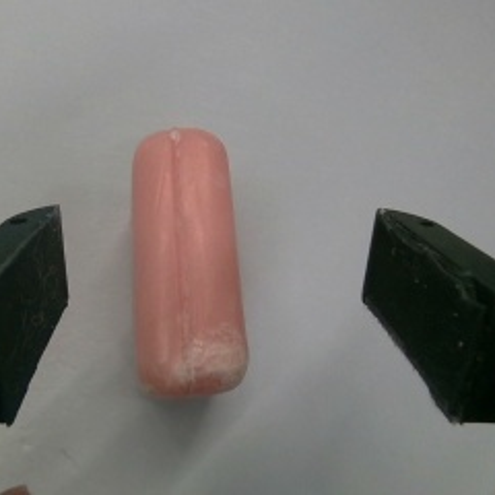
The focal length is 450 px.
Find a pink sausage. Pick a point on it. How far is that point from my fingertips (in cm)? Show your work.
Where the fingertips would meet: pixel (207, 228), depth ≈ 10.8 cm
Pink sausage: pixel (192, 345), depth ≈ 11.2 cm
Ahead = object depth − fingertip depth = 11.2 − 10.8 = 0.4 cm
Right of the fingertips ≈ -0.3 cm
Down from the fingertips ≈ 2.9 cm
Straight-line distance = √(ahead² + right² + down²) = √(0.4² + (-0.3)² + 2.9²) = 2.9 cm
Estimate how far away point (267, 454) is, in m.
0.155
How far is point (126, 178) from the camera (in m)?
0.187
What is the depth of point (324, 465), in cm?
15.6
